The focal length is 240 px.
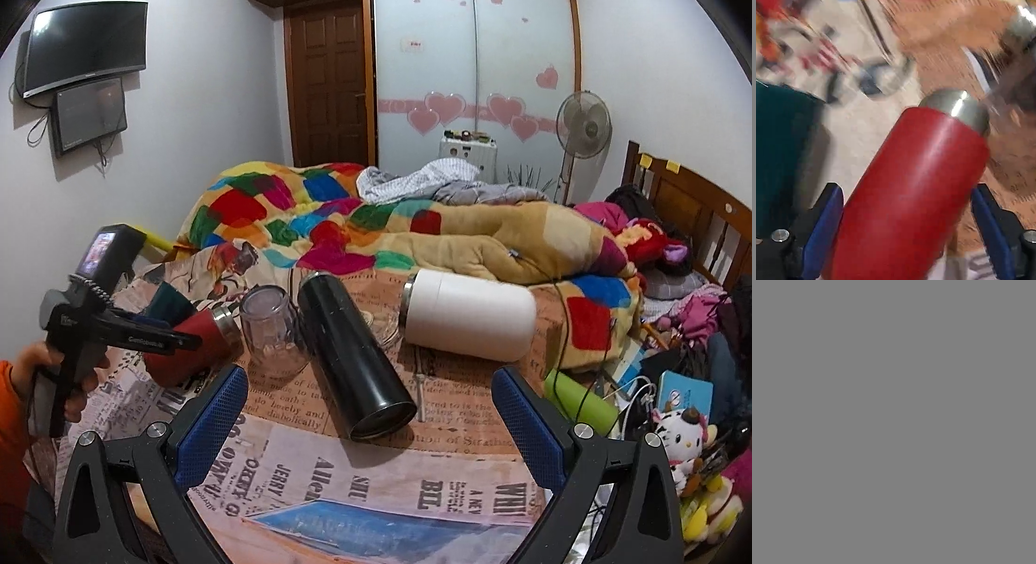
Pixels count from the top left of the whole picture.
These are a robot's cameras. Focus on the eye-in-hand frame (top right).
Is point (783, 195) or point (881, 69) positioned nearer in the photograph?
point (783, 195)

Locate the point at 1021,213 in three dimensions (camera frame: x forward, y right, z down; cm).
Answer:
(16.3, 9.5, 5.8)

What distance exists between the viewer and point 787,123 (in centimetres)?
11.1

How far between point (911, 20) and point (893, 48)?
0.06 m

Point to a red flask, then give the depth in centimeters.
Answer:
(911, 196), 10.5 centimeters

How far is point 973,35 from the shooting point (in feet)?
1.00

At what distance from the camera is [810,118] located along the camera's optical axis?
11.6 centimetres

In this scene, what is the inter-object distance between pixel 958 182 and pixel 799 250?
0.246 ft

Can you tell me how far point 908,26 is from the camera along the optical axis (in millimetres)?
314

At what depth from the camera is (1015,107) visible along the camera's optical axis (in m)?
0.14

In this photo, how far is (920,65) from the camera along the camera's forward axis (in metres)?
0.20

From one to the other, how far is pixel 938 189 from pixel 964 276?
90 mm

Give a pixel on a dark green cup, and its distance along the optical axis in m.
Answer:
(762, 148), 0.108 m

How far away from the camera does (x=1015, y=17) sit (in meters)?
0.17

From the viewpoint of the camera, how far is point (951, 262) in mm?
151

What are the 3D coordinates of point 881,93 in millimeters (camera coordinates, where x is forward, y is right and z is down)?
(190, -12, -37)

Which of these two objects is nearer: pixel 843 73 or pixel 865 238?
pixel 865 238

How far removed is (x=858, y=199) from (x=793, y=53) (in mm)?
231

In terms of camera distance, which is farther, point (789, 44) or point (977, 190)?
point (789, 44)
